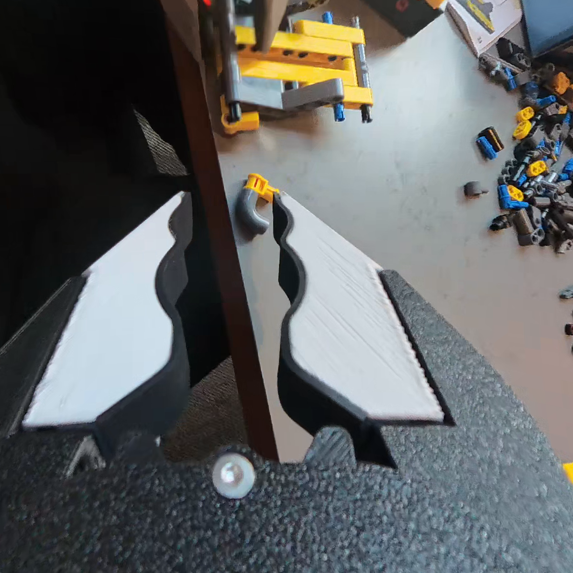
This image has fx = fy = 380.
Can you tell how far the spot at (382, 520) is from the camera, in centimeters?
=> 5.4 cm
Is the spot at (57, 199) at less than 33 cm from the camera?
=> yes
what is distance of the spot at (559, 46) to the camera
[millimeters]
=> 270 mm
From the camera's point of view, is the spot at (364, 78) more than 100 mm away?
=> yes
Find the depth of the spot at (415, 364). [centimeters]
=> 7.9 cm
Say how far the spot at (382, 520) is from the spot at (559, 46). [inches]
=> 13.5 in
